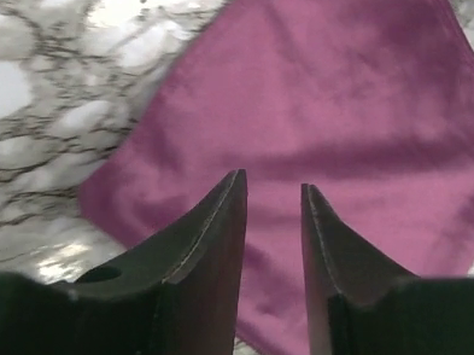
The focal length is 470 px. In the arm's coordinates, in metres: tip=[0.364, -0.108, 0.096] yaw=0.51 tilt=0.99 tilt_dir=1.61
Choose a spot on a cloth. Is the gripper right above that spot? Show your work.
Cloth: pixel (338, 80)
Where the gripper would land: (175, 172)
Error right in the picture: about 0.097 m
Error up in the picture: about 0.046 m
Picture right, in the arm's axes = (cos(yaw), sin(yaw)) = (cos(0.51), sin(0.51)) = (0.873, 0.488)
Picture up, in the arm's axes = (-sin(yaw), cos(yaw)) = (-0.488, 0.873)
Move = error right * picture right + error up * picture up = 0.097 * (0.873, 0.488) + 0.046 * (-0.488, 0.873) = (0.062, 0.087) m
Target = tip + move = (0.364, -0.108) + (0.062, 0.087) = (0.426, -0.021) m
Distance to move = sqrt(0.062^2 + 0.087^2) = 0.107 m
Lined up (within 0.02 m)? 0.107 >= 0.02, so no
